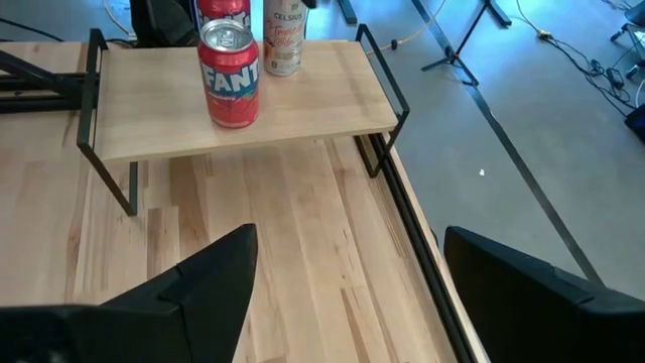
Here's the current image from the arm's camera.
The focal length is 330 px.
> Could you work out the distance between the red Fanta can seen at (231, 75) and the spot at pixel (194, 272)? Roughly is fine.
around 32 cm
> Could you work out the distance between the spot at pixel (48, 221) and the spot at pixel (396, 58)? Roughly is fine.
around 218 cm
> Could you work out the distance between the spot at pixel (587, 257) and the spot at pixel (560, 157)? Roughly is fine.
around 65 cm
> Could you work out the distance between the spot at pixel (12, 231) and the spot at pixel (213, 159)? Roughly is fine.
around 29 cm
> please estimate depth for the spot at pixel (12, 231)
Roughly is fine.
around 45 cm
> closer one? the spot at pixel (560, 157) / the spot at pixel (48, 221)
the spot at pixel (48, 221)
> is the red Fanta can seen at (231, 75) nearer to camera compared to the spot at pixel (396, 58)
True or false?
true
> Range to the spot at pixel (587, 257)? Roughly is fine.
around 164 cm
